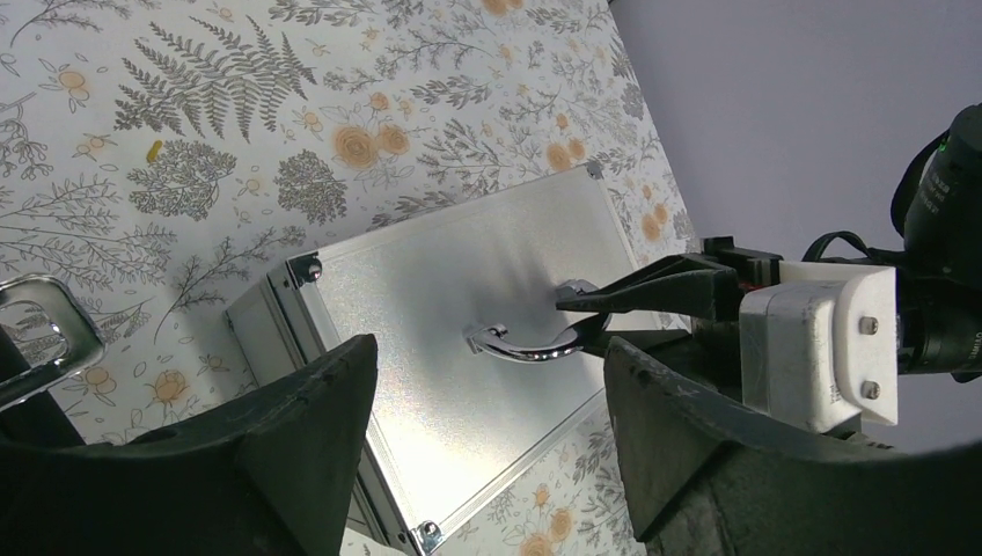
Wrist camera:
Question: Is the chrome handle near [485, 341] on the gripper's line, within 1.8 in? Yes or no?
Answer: no

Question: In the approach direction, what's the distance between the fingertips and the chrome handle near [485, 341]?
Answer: about 7.2 cm

